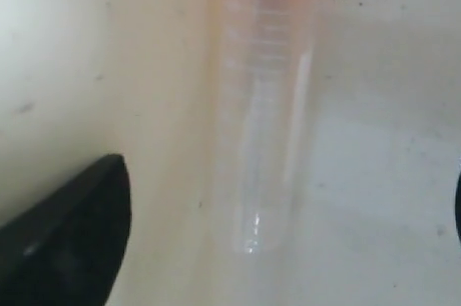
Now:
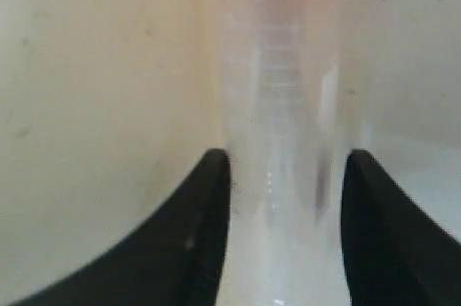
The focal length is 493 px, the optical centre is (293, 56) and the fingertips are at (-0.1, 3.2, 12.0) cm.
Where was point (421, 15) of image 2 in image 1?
[386, 20]
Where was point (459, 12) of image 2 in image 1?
[413, 20]
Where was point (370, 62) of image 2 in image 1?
[346, 53]
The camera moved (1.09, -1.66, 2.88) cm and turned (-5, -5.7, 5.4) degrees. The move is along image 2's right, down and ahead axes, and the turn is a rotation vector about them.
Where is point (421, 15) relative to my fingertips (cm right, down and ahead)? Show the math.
Same point in image 1: (386, 20)
Lens distortion: small
Without the rotation = (386, 20) rotated by (5, 5.7, -5.4) degrees = (433, -36)
Parallax in y = -36 − 15 = -51 px
Pixels from centre = -36 − 56 = -92 px
Depth = (focal length × move down − pixels from centre × move ahead) / parallax = (493 × (-1.66) − (-92) × 2.88) / (-51) = (-818.38 − (-264.96)) / (-51) = -553.42 / (-51) = 10.9 cm
Right of the camera = (x − centre x) × depth / focal length = (421 − 293) × 10.9 / 493 = 2.8 cm
Down from the camera = (y − centre y) × depth / focal length = (15 − 56) × 10.9 / 493 = -0.9 cm
From the fingertips = (right, down, depth) − fingertips = (2.8, -0.9, 10.9) − (-0.1, 3.2, 12.0) = (2.9, -4.1, -1.1) cm
Would closing now pinch that exact spot? no
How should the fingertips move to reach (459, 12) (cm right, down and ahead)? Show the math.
Same point in image 1: (413, 20)
Lens distortion: small
Without the rotation = (413, 20) rotated by (5, 5.7, -5.4) degrees = (462, -39)
Parallax in y = -39 − 12 = -51 px
Pixels from centre = -39 − 56 = -95 px
Depth = (focal length × move down − pixels from centre × move ahead) / parallax = (493 × (-1.66) − (-95) × 2.88) / (-51) = (-818.38 − (-273.6)) / (-51) = -544.78 / (-51) = 10.7 cm
Right of the camera = (x − centre x) × depth / focal length = (459 − 293) × 10.7 / 493 = 3.6 cm
Down from the camera = (y − centre y) × depth / focal length = (12 − 56) × 10.7 / 493 = -1.0 cm
From the fingertips = (right, down, depth) − fingertips = (3.6, -1.0, 10.7) − (-0.1, 3.2, 12.0) = (3.7, -4.2, -1.3) cm
Would closing now pinch that exact spot? no
